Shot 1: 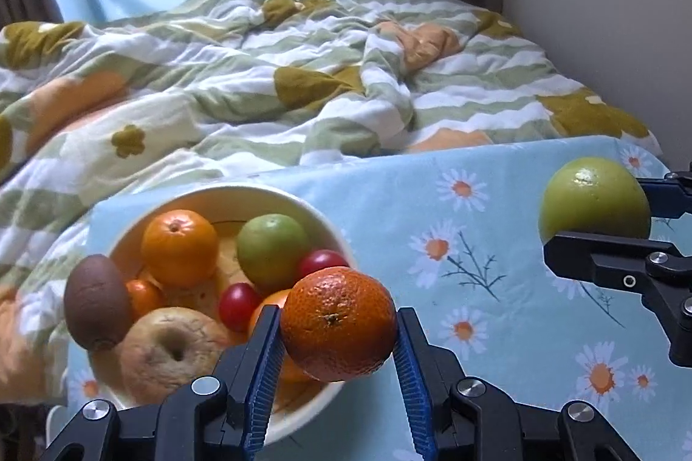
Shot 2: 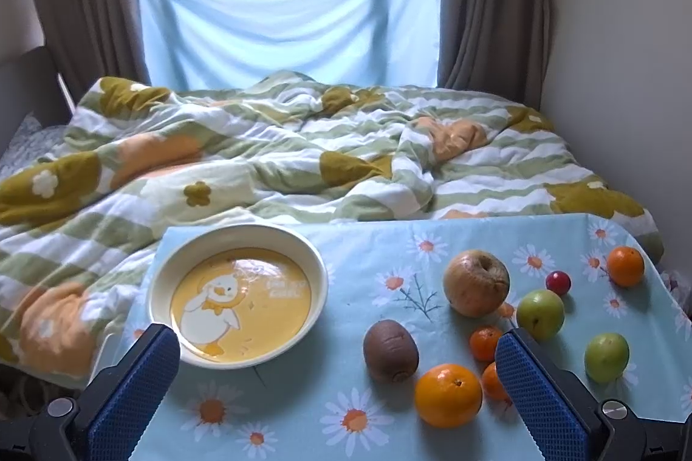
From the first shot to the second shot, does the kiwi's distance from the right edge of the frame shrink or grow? Shrink.
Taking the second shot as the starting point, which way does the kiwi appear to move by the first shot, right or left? Left.
